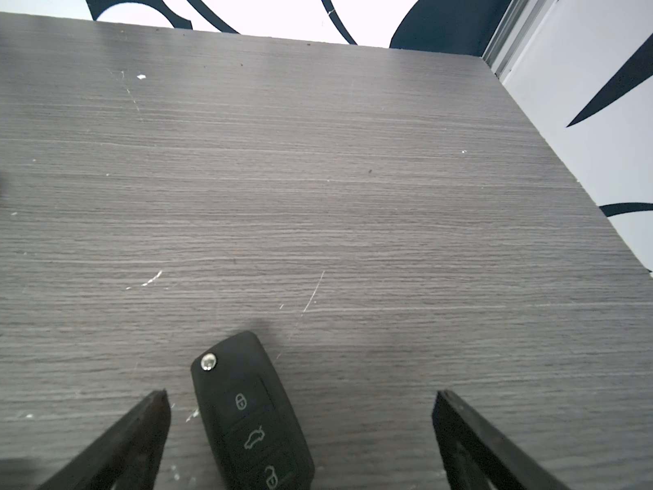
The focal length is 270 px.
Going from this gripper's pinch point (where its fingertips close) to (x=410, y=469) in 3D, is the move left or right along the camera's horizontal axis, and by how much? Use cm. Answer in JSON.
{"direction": "right", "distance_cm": 4.1}

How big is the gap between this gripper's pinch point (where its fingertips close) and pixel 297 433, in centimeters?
2.9

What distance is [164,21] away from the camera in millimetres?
334

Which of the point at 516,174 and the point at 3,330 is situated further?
the point at 516,174

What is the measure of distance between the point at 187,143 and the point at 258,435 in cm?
20.2

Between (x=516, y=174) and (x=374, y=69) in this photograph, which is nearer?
(x=516, y=174)

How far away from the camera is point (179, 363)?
13.0cm

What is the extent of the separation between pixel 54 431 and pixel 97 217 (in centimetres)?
11.2

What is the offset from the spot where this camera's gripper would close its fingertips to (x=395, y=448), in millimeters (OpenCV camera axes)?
(36, 34, 30)

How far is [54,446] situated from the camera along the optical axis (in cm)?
10.6

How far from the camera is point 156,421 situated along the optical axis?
83 millimetres

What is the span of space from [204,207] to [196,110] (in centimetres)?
11.3

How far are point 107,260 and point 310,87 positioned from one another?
0.797ft

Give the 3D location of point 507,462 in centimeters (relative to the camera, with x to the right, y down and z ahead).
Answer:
(4.1, 4.6, 6.5)

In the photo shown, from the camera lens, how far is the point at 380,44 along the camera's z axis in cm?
37.8

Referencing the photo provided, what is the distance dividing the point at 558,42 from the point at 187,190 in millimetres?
456

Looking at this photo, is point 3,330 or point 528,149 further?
point 528,149

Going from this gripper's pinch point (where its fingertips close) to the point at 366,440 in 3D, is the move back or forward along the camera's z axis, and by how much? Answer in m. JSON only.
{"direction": "forward", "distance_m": 0.030}

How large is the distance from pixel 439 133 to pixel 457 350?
202 millimetres

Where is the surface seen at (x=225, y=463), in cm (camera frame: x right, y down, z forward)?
(-3.9, 7.8, 10.2)

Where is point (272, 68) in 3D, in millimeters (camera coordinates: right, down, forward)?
(-62, -186, 308)

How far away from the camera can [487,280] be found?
0.611 feet

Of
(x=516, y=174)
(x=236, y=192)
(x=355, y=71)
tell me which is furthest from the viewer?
(x=355, y=71)

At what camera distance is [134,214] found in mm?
173

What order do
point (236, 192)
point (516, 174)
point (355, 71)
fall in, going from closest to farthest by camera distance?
point (236, 192), point (516, 174), point (355, 71)

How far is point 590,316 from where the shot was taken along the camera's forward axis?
183 millimetres

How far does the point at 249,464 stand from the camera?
0.338 feet
